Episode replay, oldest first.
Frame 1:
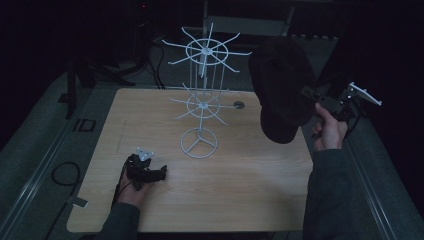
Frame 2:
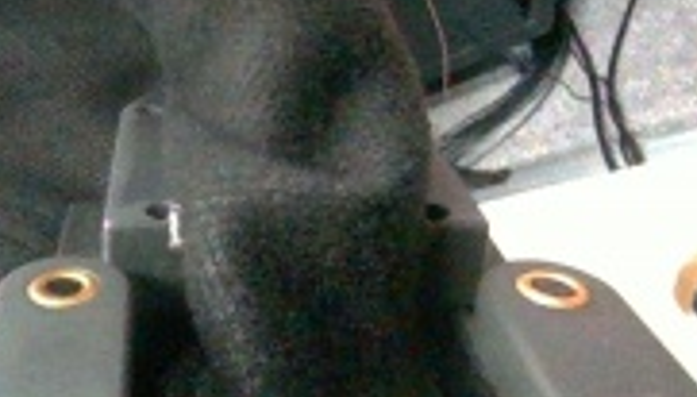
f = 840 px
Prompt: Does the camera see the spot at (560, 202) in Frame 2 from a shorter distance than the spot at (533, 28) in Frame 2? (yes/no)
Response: Yes.

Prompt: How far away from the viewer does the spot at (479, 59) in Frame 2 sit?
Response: 1.85 m.

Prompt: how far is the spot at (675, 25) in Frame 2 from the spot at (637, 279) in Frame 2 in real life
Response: 1.27 m.

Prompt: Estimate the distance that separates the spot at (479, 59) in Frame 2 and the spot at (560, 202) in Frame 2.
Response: 1.34 m.

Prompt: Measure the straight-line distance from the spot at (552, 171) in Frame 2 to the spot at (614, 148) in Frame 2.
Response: 0.12 m.

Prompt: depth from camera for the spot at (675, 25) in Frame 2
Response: 1.62 m.

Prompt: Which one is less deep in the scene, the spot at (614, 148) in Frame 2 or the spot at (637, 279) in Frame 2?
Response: The spot at (637, 279) in Frame 2.

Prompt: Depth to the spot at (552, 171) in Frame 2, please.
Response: 1.59 m.

